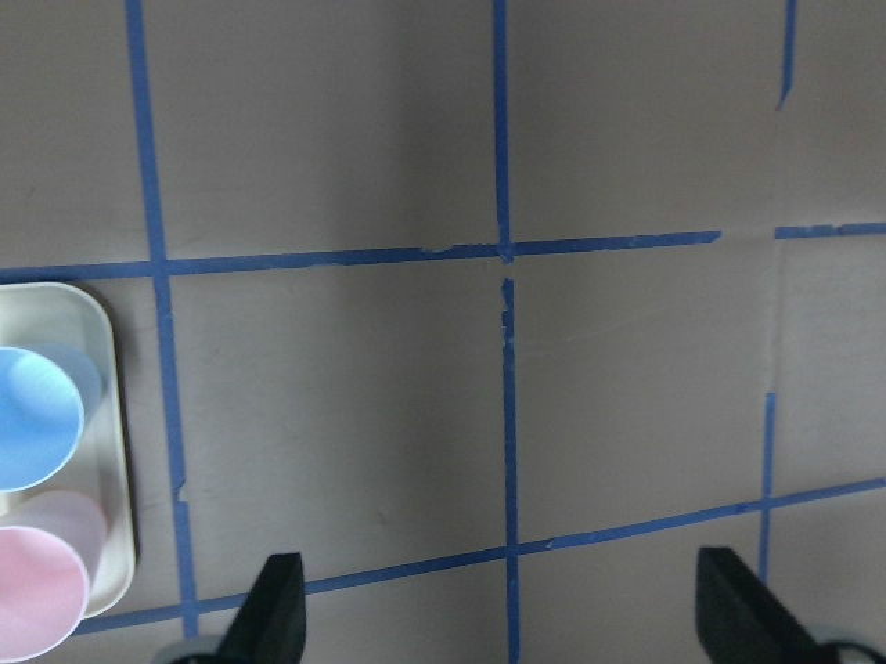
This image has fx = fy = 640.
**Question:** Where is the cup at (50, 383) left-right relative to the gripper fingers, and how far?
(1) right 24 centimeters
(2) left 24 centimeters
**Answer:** 2

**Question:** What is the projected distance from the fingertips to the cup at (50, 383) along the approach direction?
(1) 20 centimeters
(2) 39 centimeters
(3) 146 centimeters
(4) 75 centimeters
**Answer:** 1

